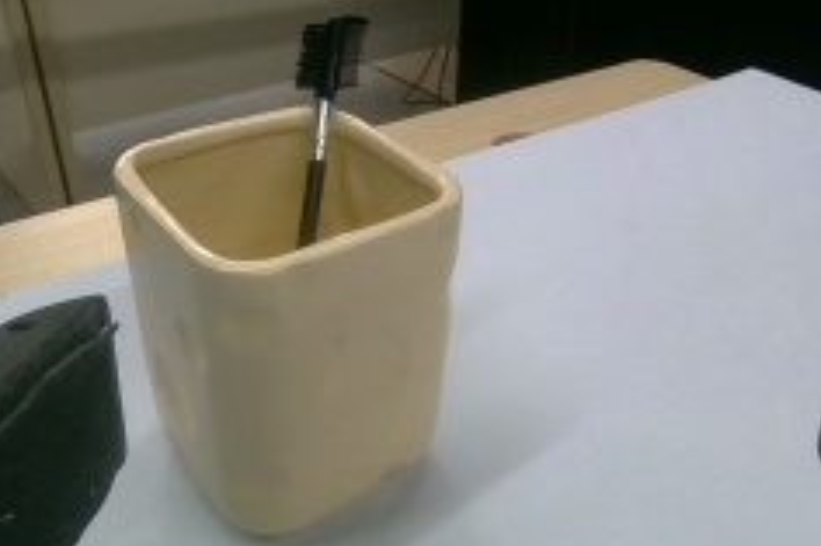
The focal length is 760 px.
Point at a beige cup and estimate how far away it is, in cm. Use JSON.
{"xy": [293, 335], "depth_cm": 19.1}
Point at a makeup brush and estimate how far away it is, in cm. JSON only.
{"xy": [328, 39], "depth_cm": 24.7}
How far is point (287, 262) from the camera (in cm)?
18.0
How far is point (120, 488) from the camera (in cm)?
25.5
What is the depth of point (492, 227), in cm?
40.5
